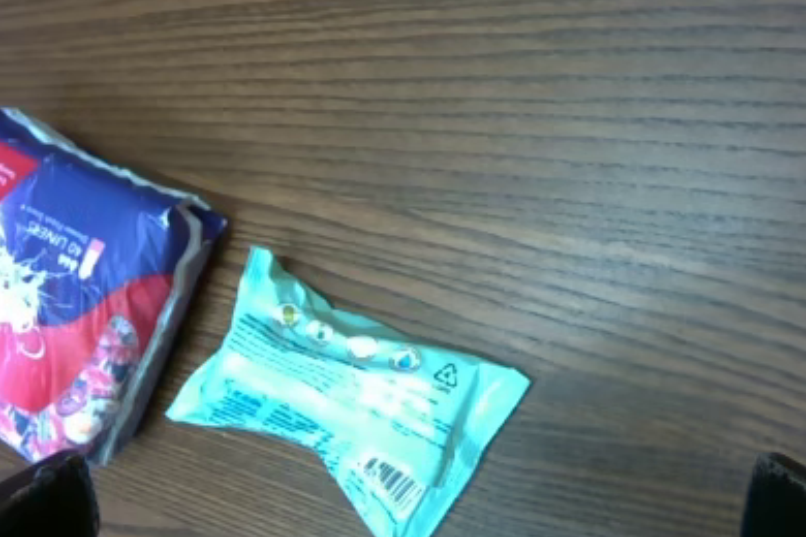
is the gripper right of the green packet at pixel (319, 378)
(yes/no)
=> Yes
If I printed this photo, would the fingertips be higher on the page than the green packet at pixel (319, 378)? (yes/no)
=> No
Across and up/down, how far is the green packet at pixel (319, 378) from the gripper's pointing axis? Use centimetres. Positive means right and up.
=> (-3.9, -8.7)
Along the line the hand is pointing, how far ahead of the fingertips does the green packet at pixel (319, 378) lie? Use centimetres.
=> 14.6
